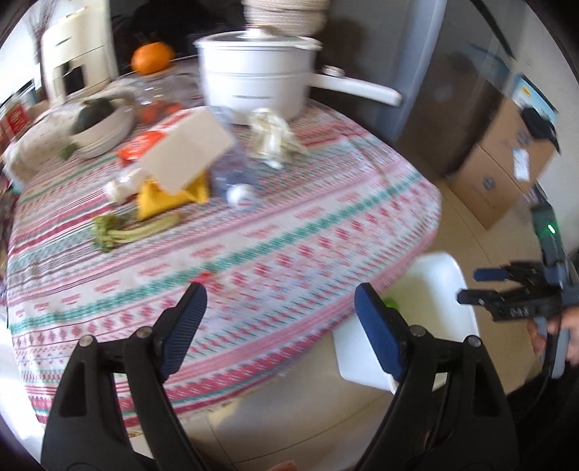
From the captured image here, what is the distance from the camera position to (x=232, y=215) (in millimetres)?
286

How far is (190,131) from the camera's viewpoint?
0.241m

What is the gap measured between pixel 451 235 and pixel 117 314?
1019 mm

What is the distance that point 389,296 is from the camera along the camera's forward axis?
48.0 cm

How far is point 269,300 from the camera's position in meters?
0.226

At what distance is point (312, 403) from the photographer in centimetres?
39.0

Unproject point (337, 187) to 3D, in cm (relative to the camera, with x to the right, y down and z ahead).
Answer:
(8.7, -6.3, 33.0)

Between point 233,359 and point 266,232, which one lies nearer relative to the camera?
point 233,359

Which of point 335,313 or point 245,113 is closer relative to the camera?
point 335,313

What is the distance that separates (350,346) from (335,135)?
41.7cm

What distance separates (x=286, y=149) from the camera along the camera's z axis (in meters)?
0.333

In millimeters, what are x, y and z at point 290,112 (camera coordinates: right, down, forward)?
(21, -231, 401)

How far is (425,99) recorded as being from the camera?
379 millimetres

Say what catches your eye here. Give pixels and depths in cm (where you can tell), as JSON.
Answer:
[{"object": "white card", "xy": [185, 152], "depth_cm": 23.7}, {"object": "red packet", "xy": [139, 145], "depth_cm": 22.2}, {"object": "yellow wrapper", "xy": [170, 199]}, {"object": "patterned tablecloth", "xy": [253, 254], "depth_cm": 25.6}, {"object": "crumpled tissue", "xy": [273, 138], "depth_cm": 31.1}, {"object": "clear plastic bottle", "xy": [235, 181]}]

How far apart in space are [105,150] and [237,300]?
41.6 cm

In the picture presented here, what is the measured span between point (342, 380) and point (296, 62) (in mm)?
670

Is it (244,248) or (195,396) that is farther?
(244,248)

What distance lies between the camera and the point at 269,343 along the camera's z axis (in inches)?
7.89
